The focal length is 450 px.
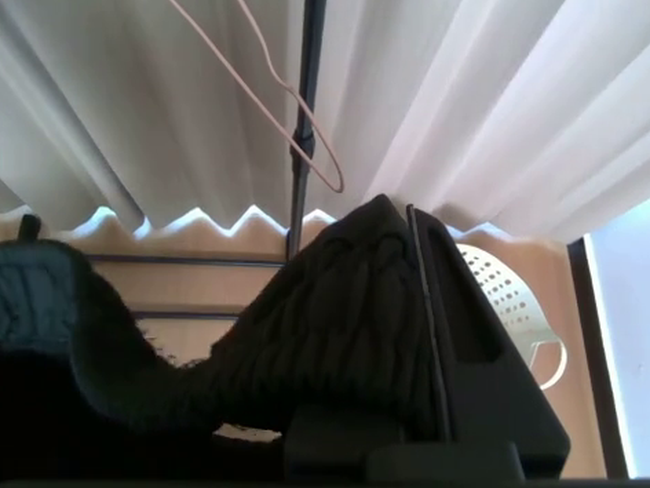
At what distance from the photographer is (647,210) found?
1.156m

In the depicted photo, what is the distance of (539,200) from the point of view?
120.3 centimetres

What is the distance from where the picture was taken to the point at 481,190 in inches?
45.56

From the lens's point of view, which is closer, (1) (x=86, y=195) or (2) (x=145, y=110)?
(2) (x=145, y=110)

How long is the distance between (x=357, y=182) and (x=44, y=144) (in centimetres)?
70.8

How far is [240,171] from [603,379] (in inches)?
47.75

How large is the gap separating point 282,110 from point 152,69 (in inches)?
9.11

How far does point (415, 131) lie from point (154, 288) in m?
0.855

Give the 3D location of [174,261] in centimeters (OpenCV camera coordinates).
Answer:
(-43.3, 5.0, 132.9)

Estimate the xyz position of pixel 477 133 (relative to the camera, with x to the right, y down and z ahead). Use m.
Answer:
(0.296, -0.215, 0.838)

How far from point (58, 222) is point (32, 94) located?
0.548 meters

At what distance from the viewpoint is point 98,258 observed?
1.321 meters

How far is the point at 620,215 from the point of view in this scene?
48.16 inches

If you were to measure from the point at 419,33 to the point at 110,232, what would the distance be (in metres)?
1.075

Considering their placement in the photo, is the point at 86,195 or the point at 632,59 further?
the point at 86,195

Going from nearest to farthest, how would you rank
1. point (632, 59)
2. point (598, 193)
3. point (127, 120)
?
point (632, 59) → point (127, 120) → point (598, 193)

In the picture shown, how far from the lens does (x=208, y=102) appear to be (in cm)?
85.2

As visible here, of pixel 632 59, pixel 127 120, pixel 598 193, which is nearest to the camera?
pixel 632 59

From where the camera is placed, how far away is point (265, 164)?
42.86 inches

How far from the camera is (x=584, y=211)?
1.244 m

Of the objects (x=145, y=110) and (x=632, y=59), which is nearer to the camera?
(x=632, y=59)

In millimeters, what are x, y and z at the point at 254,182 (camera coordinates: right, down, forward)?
(-189, -166, 1228)

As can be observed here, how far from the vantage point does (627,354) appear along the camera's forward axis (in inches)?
47.09
